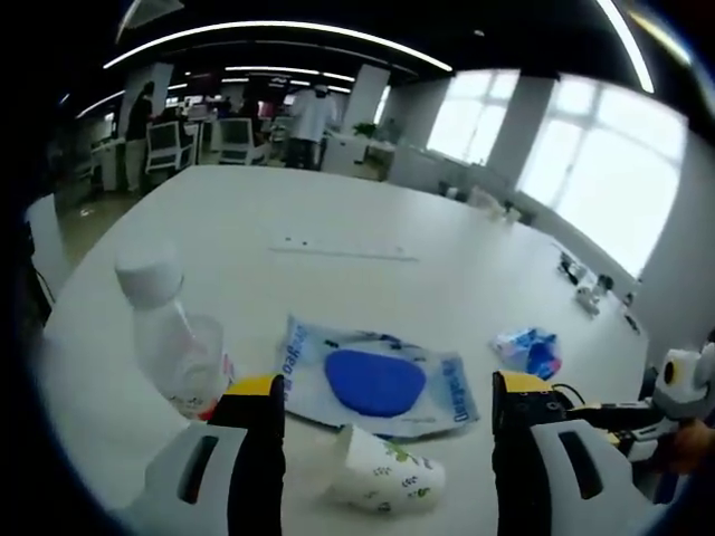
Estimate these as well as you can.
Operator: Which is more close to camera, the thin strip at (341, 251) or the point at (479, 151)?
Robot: The thin strip at (341, 251) is closer to the camera.
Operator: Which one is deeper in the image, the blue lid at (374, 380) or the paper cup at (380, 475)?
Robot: It's the blue lid.
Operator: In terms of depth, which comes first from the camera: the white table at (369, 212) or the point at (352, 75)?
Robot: The white table at (369, 212) is the nearer one.
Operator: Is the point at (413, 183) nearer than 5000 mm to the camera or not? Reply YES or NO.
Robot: YES
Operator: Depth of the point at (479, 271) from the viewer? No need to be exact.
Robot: 540 mm or so.
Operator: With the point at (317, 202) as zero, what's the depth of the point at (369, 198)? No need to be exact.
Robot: Estimated 149 mm.
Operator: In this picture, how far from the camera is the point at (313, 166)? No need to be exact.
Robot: Roughly 2571 mm from the viewpoint.
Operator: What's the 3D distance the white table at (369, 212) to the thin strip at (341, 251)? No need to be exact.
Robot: Looks like 243 mm.
